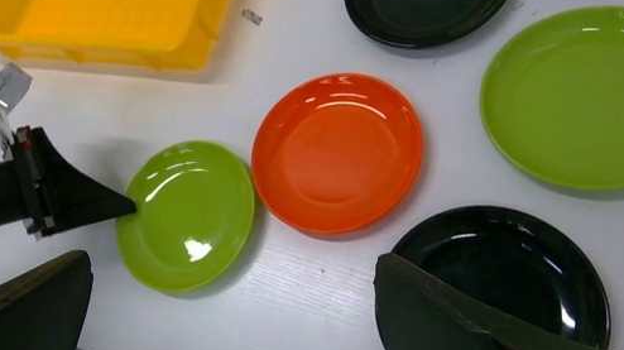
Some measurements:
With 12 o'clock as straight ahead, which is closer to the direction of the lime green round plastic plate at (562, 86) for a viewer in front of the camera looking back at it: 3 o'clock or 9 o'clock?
9 o'clock

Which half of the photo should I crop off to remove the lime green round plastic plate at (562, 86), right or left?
right

